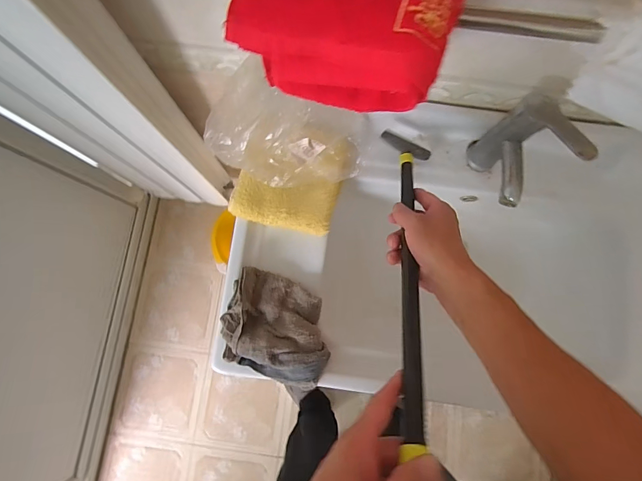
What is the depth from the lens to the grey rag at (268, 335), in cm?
54.9
